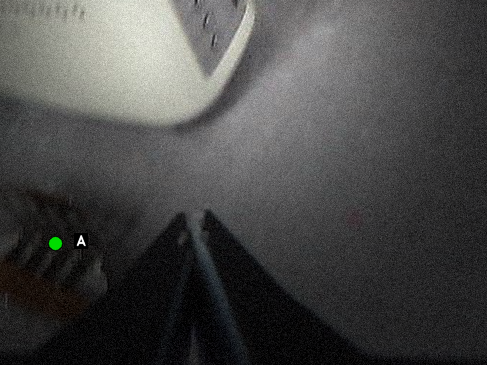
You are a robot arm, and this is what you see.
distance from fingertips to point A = 38.1 cm.
